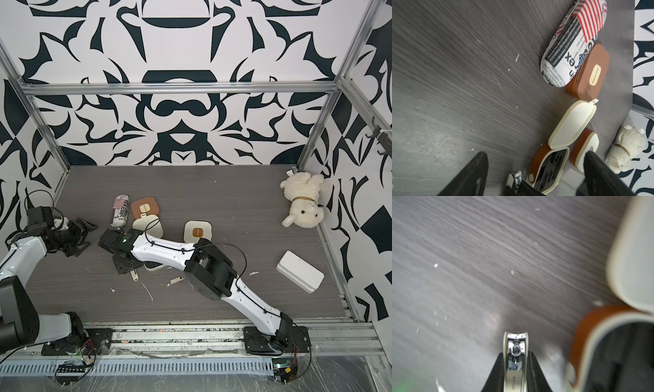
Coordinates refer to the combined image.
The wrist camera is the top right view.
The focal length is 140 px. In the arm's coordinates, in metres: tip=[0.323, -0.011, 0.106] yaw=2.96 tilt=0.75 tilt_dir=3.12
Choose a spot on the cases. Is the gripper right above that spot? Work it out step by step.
Cases: at (591, 71)
Going straight down, the gripper lands at: (479, 108)
Gap right in the picture: about 0.209 m
Gap up in the picture: about 0.007 m
Picture right, in the arm's axes = (cos(yaw), sin(yaw)) = (cos(2.96), sin(2.96)) = (-0.984, 0.181)
Picture up, in the arm's axes = (-sin(yaw), cos(yaw)) = (-0.181, -0.984)
Move = gap right * picture right + gap up * picture up = 0.209 * (-0.984, 0.181) + 0.007 * (-0.181, -0.984) = (-0.207, 0.031) m
Goal = tip + move = (0.323, -0.011) + (-0.207, 0.031) = (0.116, 0.020) m
Length of the move = sqrt((-0.207)^2 + 0.031^2) = 0.209 m
Lined up (within 0.02 m)? 0.209 >= 0.02, so no
